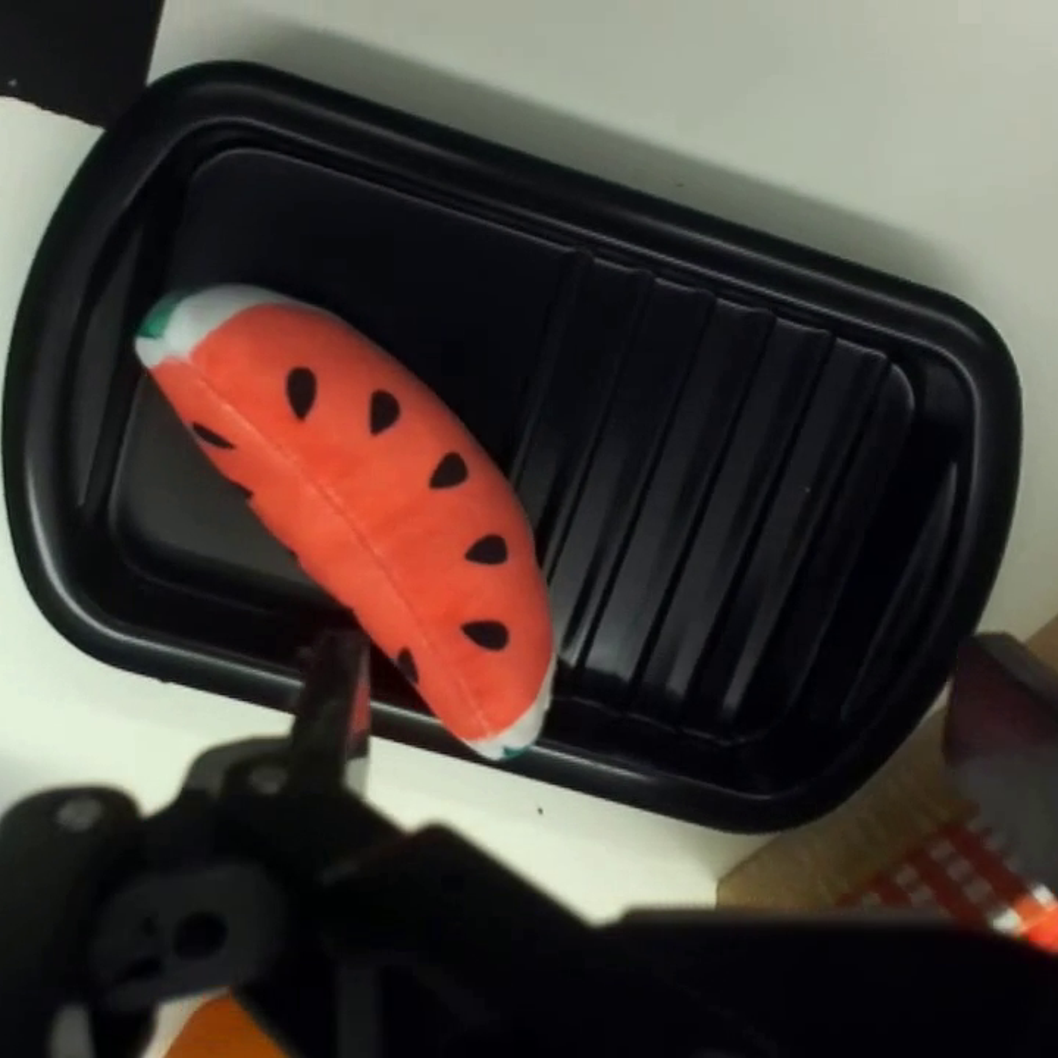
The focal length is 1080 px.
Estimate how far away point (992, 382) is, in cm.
27.0
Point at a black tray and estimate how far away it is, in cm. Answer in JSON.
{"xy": [382, 219], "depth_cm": 28.1}
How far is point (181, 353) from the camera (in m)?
0.232
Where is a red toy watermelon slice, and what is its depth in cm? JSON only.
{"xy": [382, 498], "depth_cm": 25.5}
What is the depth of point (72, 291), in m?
0.260
